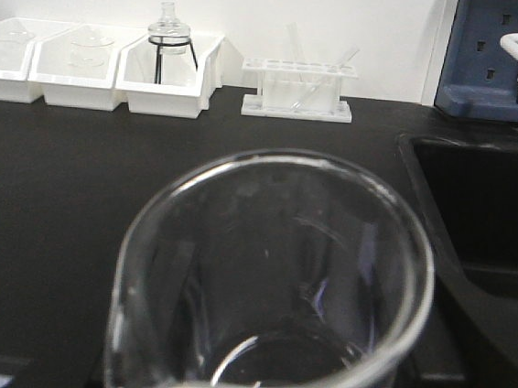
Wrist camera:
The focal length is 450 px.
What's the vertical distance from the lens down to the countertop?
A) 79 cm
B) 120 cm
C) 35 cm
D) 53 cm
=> C
